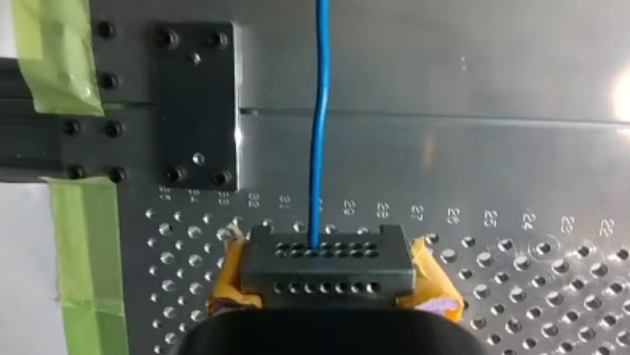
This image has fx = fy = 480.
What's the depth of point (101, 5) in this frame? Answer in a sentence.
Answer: It's about 29.1 centimeters away.
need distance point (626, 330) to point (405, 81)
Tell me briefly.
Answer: About 18.7 centimeters.
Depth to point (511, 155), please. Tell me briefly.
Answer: About 26.0 centimeters.
